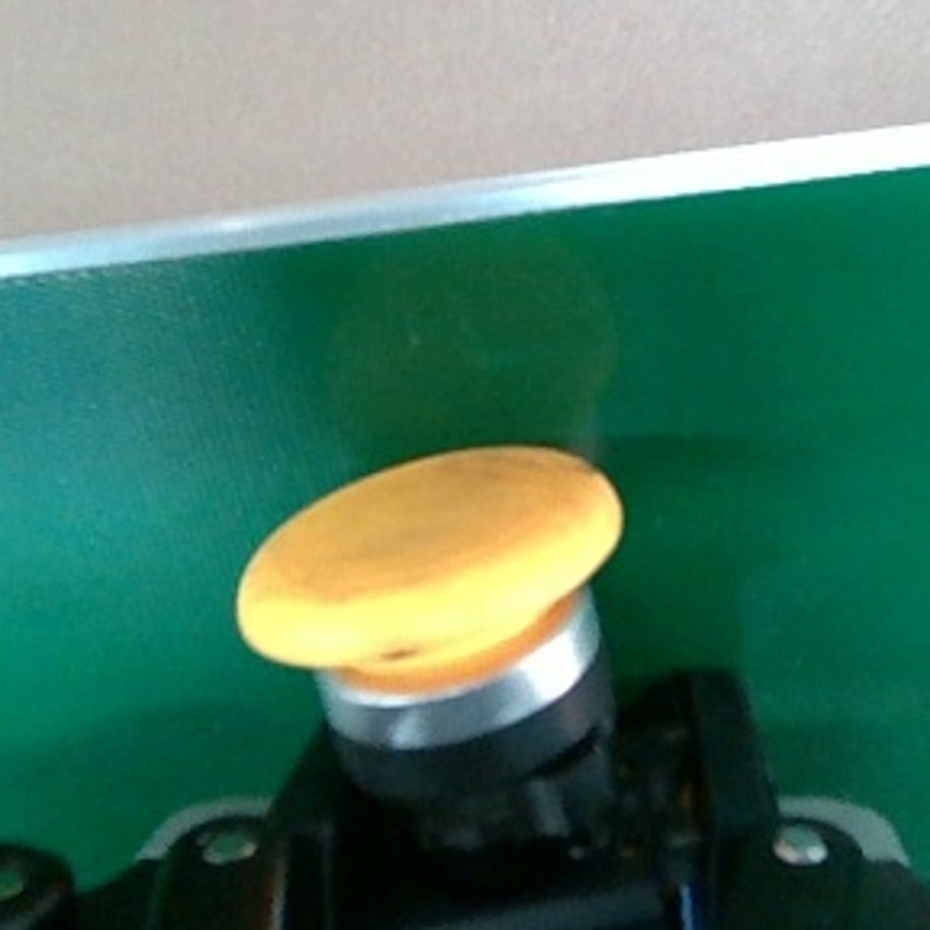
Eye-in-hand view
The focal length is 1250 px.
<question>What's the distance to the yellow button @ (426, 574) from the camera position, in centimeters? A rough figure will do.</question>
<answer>It's 12 cm away.</answer>
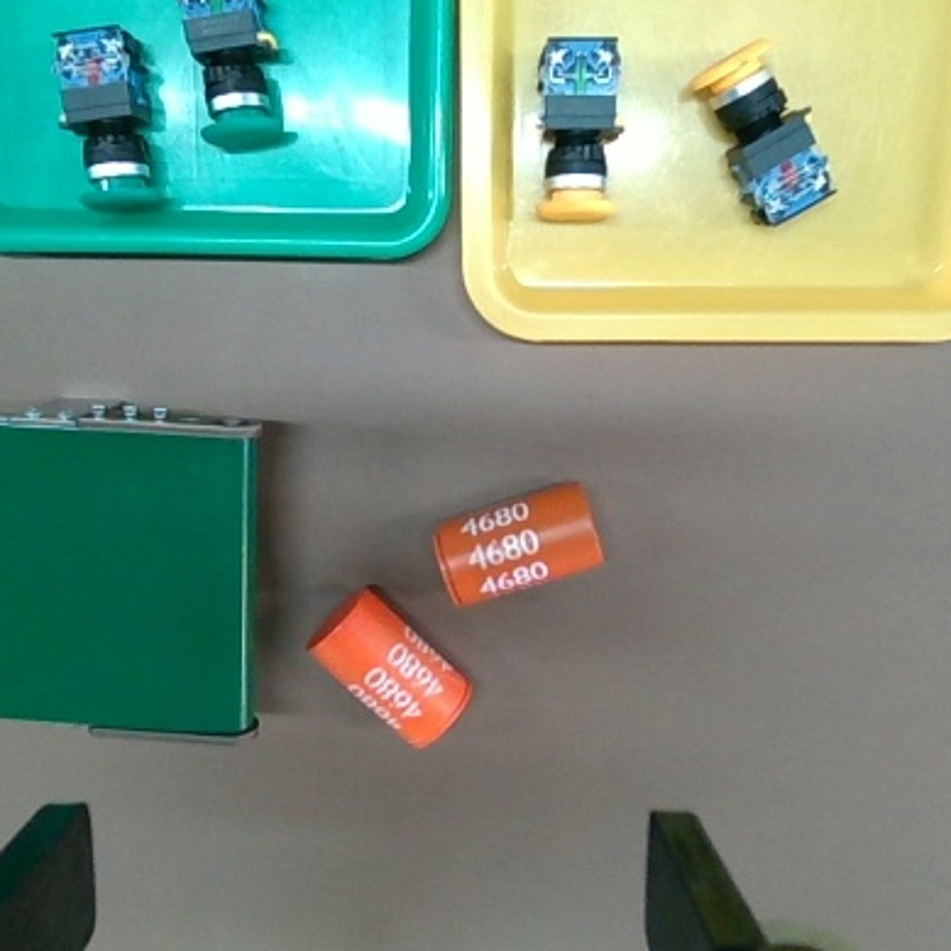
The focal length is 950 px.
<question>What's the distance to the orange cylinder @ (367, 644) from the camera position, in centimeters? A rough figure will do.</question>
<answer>It's 48 cm away.</answer>
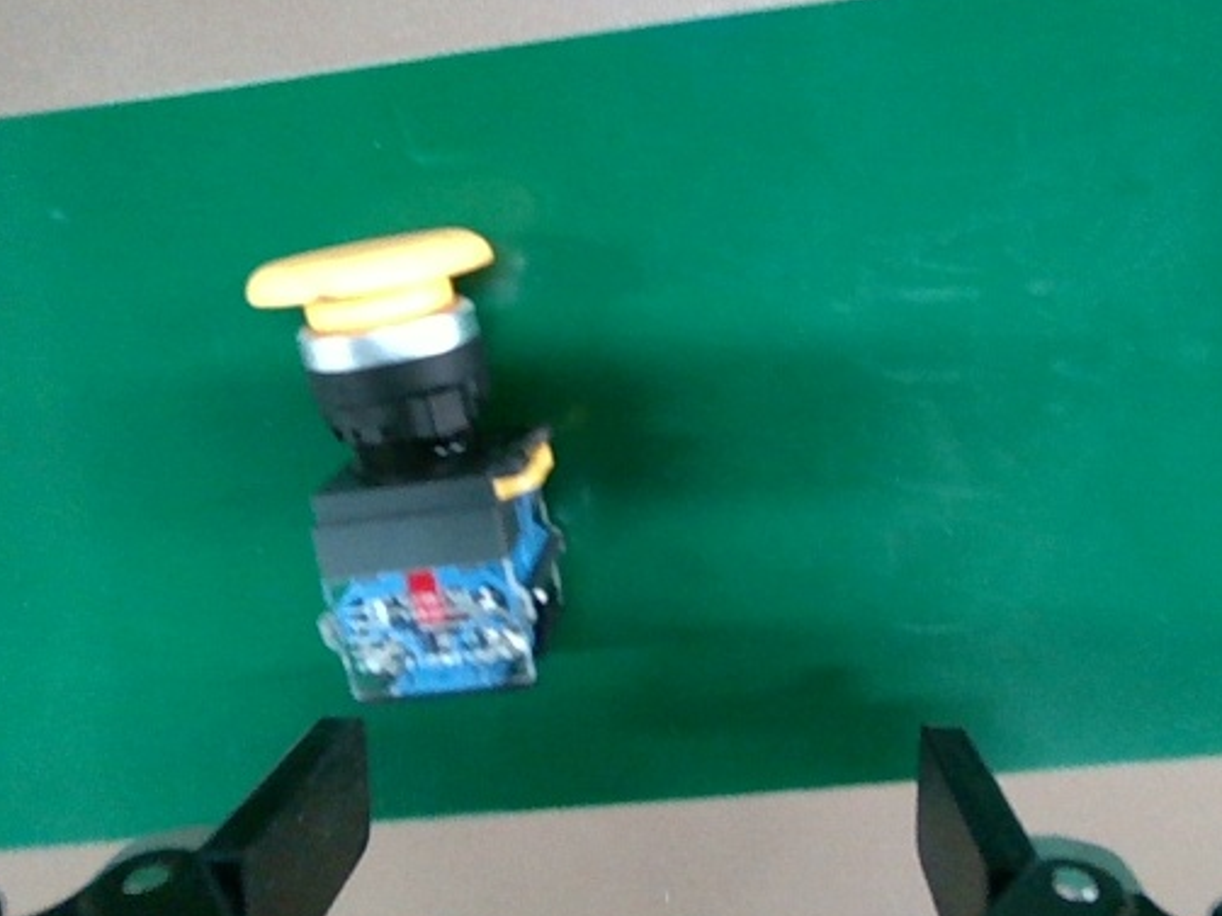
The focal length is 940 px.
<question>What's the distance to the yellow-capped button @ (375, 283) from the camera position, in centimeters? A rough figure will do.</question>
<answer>It's 15 cm away.</answer>
